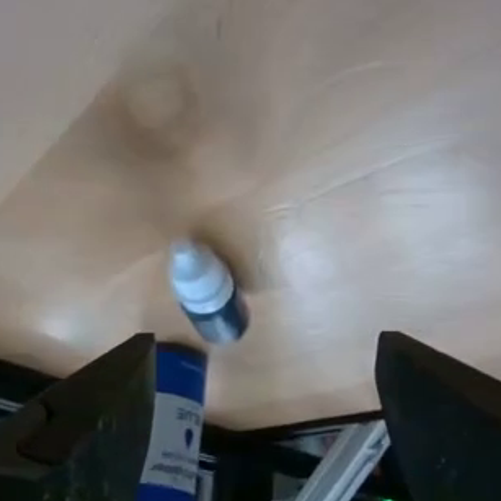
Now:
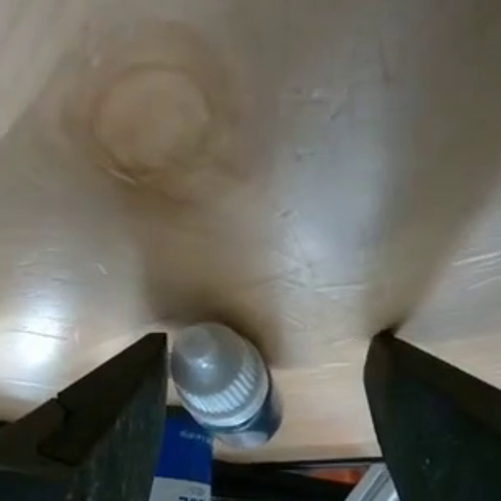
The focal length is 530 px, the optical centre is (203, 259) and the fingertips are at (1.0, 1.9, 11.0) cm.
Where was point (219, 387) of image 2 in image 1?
[197, 276]
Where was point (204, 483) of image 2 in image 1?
[198, 403]
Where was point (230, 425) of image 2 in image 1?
[207, 311]
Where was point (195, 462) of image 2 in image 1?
[191, 385]
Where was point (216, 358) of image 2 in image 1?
[195, 255]
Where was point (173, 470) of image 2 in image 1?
[174, 390]
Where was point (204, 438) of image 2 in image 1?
[198, 368]
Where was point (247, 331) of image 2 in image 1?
[225, 252]
